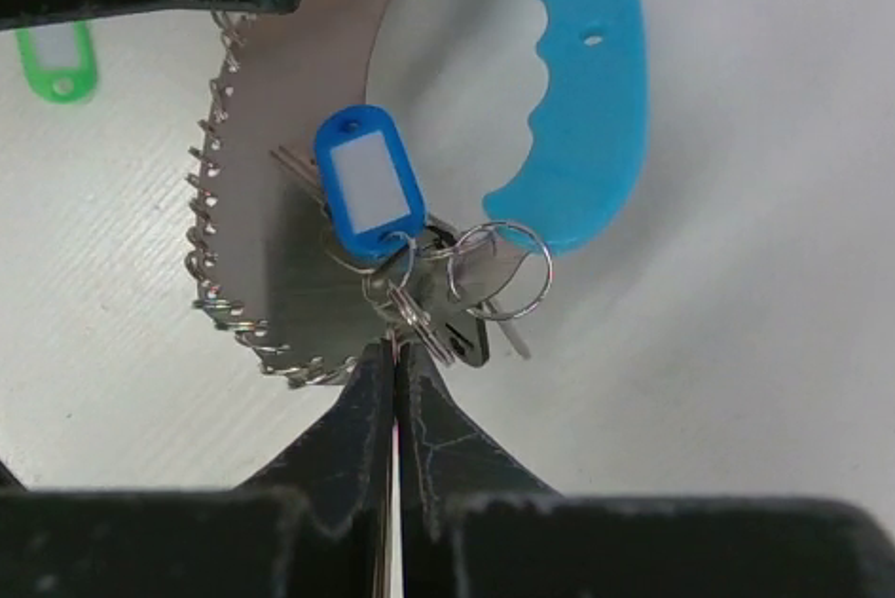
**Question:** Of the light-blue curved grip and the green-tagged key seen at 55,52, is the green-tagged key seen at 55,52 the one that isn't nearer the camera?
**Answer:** Yes.

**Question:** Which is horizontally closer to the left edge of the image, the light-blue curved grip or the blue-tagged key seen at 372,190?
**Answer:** The blue-tagged key.

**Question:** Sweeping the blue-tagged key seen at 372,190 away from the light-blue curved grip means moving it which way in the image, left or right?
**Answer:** Left.

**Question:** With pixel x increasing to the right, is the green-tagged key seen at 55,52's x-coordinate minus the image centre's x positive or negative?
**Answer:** Negative.

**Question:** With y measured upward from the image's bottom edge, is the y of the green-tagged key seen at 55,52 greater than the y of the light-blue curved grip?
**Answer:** Yes.

